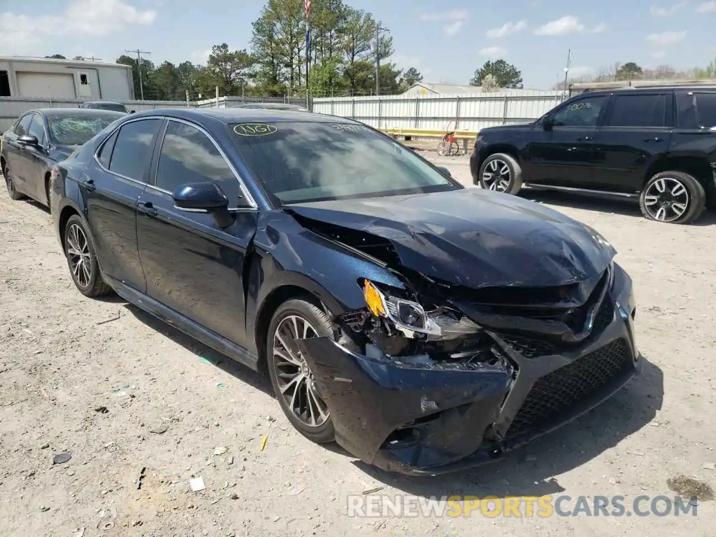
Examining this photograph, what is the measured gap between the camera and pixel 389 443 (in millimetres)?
2482

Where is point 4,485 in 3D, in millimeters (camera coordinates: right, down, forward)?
(-1690, 1037, 2715)

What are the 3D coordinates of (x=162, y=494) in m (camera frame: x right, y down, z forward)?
(-0.91, 1.06, 2.65)

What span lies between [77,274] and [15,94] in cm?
3706

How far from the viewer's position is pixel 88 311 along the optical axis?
495cm

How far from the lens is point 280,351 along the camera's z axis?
3.07 metres

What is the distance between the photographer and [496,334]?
251cm

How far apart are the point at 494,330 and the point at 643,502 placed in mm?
1040

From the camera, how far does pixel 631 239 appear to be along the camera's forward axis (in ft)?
24.3

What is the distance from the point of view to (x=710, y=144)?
7.73m

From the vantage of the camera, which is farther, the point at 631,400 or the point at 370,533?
the point at 631,400

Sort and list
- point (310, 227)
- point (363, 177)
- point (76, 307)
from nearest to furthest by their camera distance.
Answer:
point (310, 227)
point (363, 177)
point (76, 307)

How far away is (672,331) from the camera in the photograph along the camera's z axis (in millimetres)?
4434

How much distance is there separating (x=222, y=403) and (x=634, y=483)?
2.27m

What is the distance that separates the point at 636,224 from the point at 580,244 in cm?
600

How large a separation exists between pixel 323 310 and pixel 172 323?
5.38 feet

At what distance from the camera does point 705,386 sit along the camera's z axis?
3.60 meters

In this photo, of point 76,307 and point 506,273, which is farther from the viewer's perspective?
point 76,307

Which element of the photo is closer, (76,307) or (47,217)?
(76,307)

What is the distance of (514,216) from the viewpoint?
10.6ft

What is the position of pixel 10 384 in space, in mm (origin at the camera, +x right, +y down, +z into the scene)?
(-2265, 752, 3697)

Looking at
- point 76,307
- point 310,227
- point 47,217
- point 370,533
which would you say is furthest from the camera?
point 47,217

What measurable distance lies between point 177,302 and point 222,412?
89 cm
